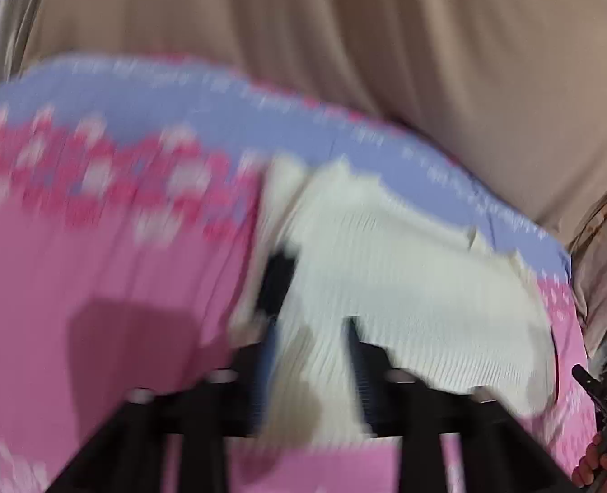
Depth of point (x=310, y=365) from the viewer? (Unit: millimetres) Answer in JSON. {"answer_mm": 162}
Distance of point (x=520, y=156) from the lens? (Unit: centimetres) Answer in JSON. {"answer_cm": 45.2}
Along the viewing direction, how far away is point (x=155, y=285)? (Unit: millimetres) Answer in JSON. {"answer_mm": 153}
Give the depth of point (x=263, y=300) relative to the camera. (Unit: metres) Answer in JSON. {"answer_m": 0.165}
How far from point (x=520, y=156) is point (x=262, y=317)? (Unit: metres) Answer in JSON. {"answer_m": 0.627}
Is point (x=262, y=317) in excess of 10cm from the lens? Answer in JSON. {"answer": true}
